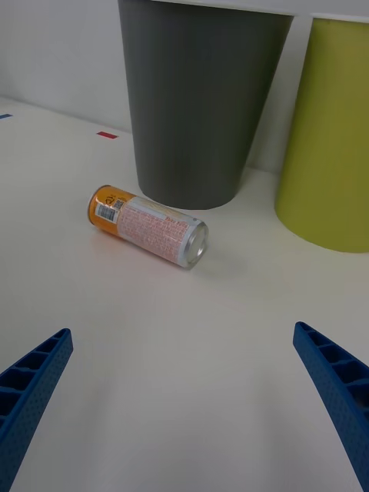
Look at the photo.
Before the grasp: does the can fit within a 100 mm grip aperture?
Yes
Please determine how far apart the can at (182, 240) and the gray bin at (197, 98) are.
154 mm
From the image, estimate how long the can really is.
143 mm
